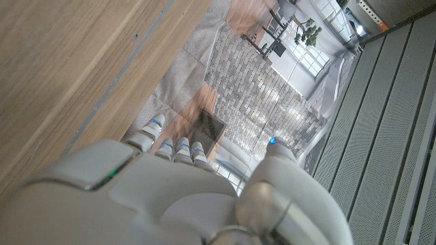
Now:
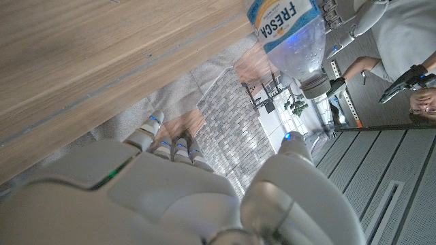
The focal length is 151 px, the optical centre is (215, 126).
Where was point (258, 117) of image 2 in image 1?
[271, 65]
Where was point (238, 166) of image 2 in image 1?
[267, 124]
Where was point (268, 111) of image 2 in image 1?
[280, 55]
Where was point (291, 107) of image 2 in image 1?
[303, 39]
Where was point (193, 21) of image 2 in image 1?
out of view
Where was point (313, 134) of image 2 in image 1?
[336, 58]
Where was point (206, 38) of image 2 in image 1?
out of view
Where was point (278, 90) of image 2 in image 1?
[283, 26]
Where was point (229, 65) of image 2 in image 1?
[221, 23]
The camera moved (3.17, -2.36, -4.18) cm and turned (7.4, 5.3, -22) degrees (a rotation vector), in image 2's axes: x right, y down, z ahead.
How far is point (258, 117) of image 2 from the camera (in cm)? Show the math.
In image 1: (271, 65)
Lens distortion: small, but non-square pixels can throw off triangulation
Depth ~ 83.6 cm
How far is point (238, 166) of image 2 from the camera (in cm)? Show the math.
In image 1: (267, 124)
Lens distortion: small
Without the rotation = (267, 124) rotated by (-7.4, -5.3, 22) degrees = (246, 160)
Disparity in x = 246 - 238 = 8 px, too small to triangulate
Depth ~ 75.8 cm
